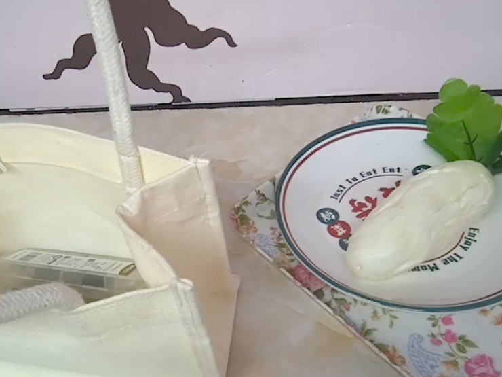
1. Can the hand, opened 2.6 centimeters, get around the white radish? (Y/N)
N.
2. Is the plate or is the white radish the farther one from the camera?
plate
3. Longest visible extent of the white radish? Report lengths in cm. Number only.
12.4
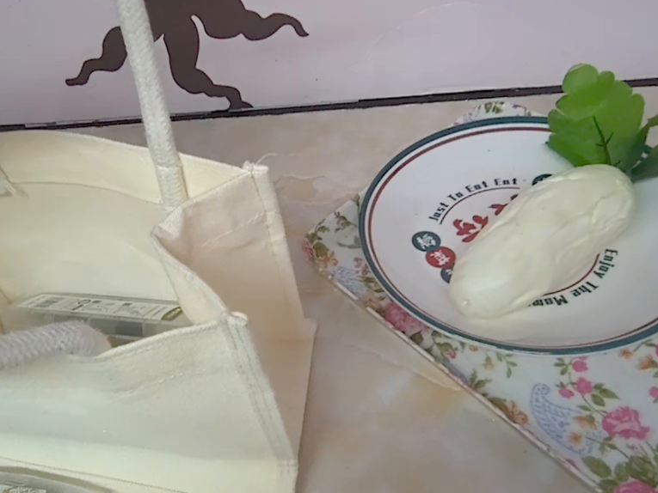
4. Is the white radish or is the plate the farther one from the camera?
plate
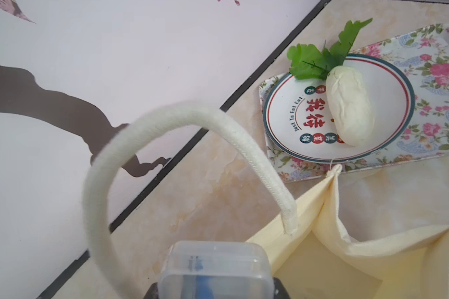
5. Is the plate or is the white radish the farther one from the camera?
plate
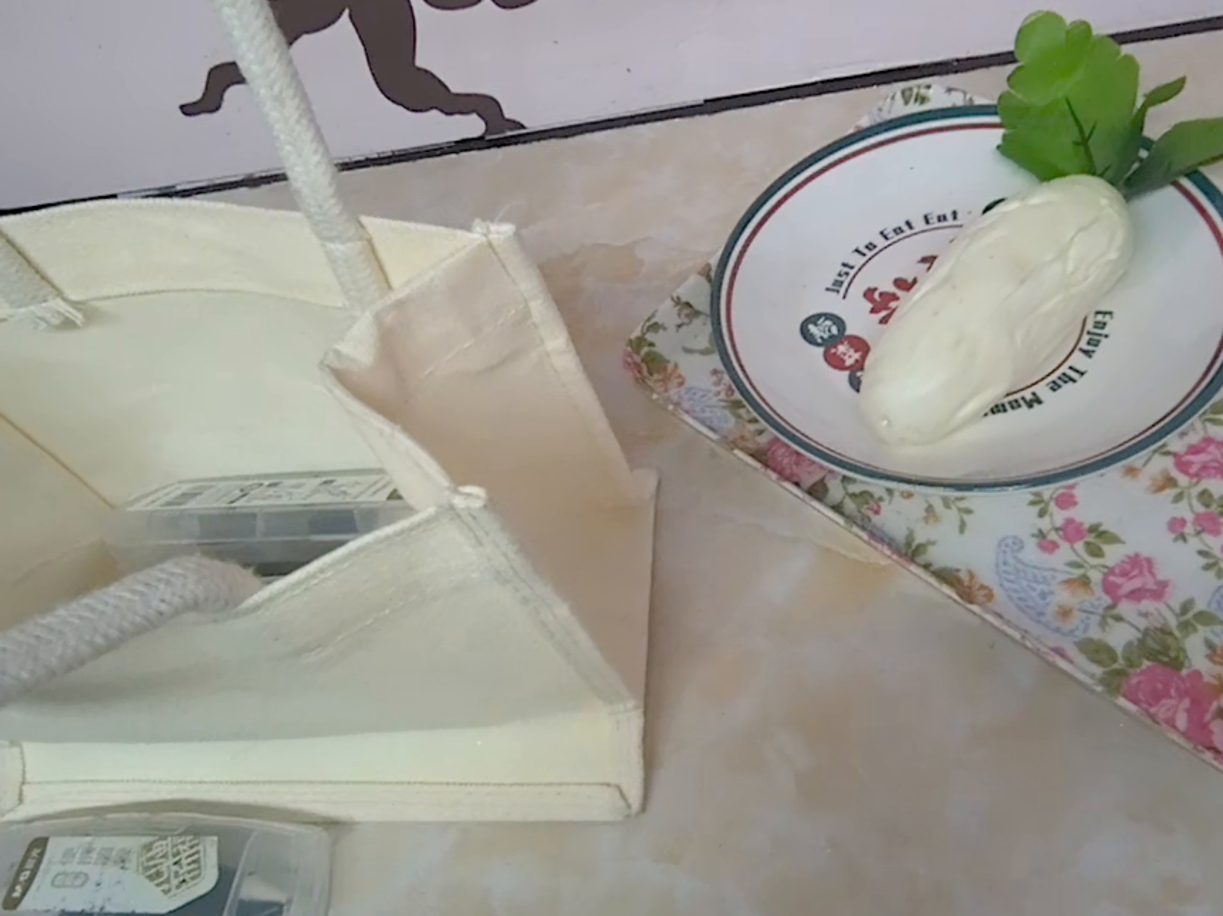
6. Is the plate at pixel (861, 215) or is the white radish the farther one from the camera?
plate
